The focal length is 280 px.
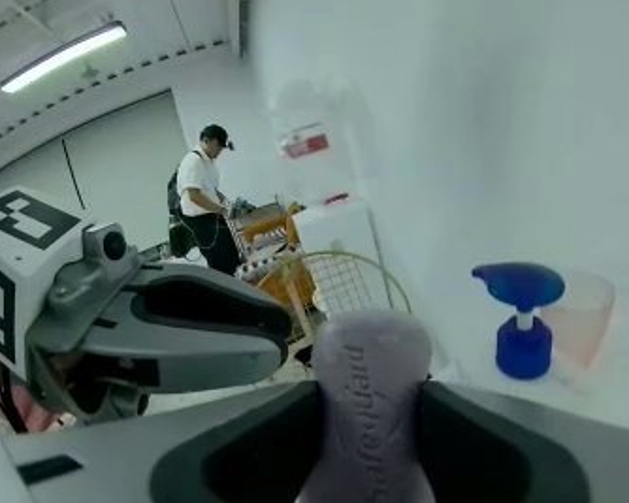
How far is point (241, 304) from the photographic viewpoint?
180 millimetres

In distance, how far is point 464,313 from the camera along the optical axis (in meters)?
0.702

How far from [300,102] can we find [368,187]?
16.28 inches

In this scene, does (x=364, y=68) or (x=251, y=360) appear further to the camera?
(x=364, y=68)

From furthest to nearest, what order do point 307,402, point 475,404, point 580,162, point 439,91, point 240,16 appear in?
point 240,16 → point 439,91 → point 580,162 → point 307,402 → point 475,404

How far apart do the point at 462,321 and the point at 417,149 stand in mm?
490

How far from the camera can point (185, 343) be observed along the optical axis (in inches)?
5.34

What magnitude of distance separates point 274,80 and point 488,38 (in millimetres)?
2123

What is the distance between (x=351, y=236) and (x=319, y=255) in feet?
0.483

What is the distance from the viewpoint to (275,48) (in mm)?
1761

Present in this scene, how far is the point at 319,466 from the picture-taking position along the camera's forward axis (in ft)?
0.307

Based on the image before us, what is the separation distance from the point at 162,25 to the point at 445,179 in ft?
11.039

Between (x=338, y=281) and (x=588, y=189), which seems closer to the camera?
(x=588, y=189)

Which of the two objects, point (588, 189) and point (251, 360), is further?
point (588, 189)

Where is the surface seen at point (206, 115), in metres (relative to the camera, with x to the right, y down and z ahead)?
(-1.419, -1.695, 3.398)

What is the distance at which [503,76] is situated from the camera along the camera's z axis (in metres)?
0.347

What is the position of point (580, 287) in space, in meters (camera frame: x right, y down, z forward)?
(0.390, 0.058, 0.309)

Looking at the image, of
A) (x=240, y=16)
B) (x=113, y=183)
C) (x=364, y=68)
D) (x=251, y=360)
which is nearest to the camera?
(x=251, y=360)

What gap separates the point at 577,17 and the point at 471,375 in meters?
0.888

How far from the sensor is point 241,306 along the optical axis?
0.594ft

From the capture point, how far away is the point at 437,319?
859 mm

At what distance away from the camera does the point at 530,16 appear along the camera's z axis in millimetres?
255

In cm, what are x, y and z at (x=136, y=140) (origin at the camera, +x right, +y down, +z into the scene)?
(-234.8, -139.9, 337.3)
